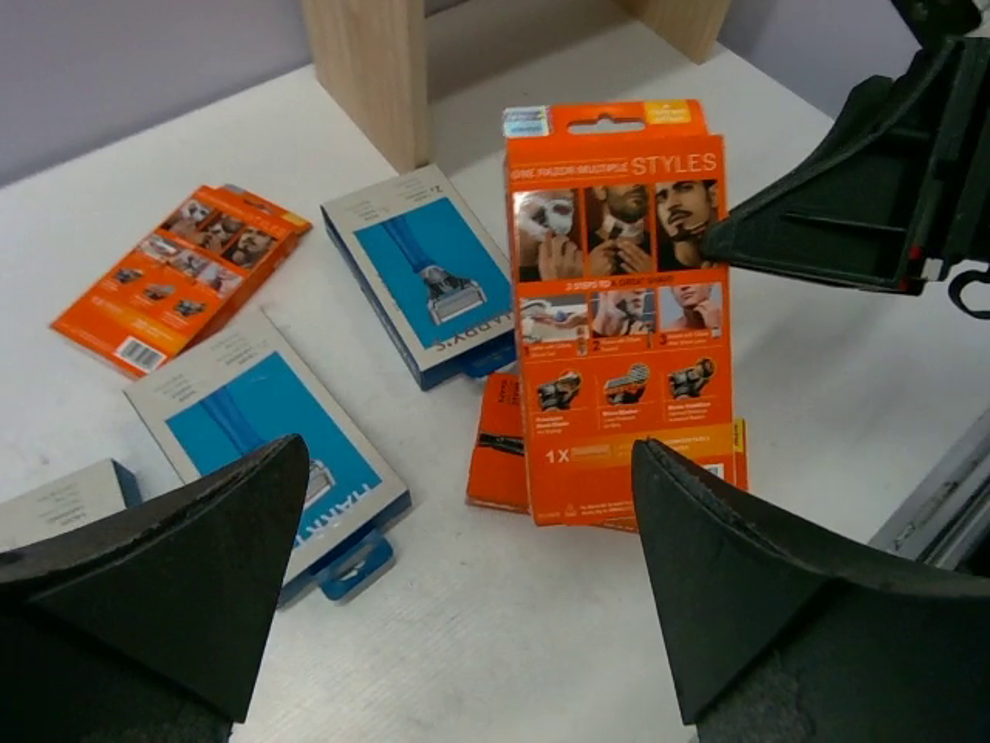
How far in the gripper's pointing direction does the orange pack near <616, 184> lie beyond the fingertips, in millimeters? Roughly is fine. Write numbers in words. one hundred fifty-eight millimetres
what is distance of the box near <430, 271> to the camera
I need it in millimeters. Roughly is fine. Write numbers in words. four hundred ninety-three millimetres
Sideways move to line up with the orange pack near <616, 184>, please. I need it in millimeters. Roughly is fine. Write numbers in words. fifty-eight millimetres to the right
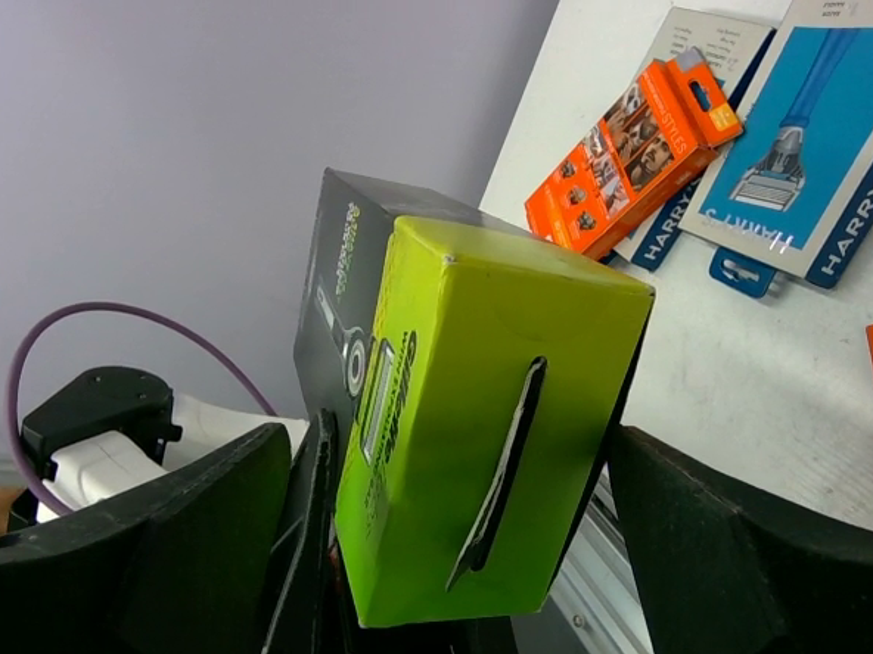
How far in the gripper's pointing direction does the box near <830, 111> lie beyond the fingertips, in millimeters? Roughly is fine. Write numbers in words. two hundred sixty-two millimetres
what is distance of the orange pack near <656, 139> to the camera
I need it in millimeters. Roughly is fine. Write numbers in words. four hundred thirty-six millimetres
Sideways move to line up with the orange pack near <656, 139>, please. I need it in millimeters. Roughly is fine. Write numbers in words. one hundred fifty-nine millimetres to the right
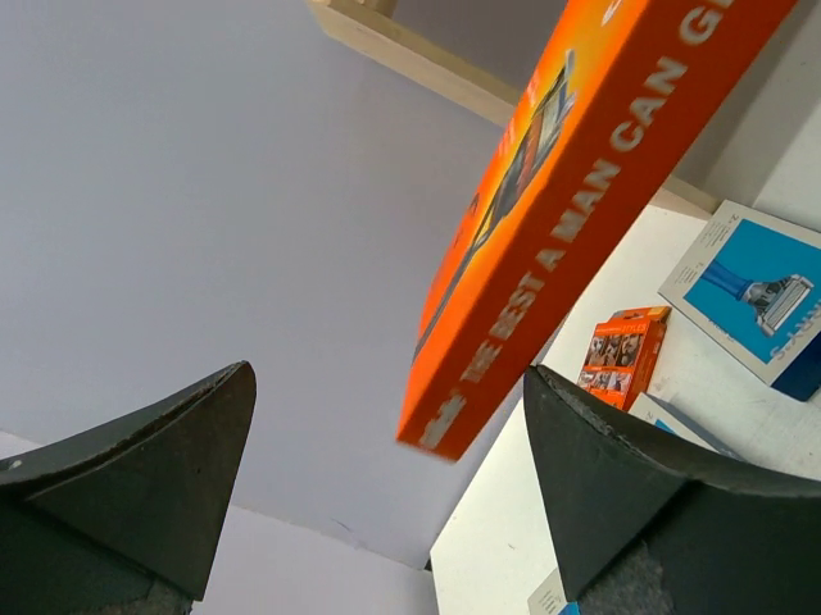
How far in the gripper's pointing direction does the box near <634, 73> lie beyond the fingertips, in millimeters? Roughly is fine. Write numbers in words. twenty millimetres
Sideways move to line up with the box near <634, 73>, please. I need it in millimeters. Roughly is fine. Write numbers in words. fifty millimetres to the right
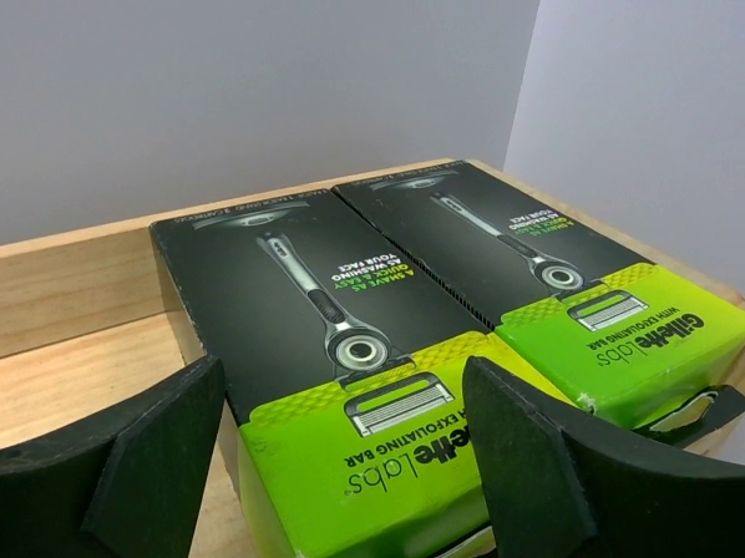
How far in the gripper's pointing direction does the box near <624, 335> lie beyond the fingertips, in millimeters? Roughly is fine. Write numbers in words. twenty-five millimetres
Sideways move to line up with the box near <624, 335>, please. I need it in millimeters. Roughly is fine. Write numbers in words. one hundred eight millimetres to the right
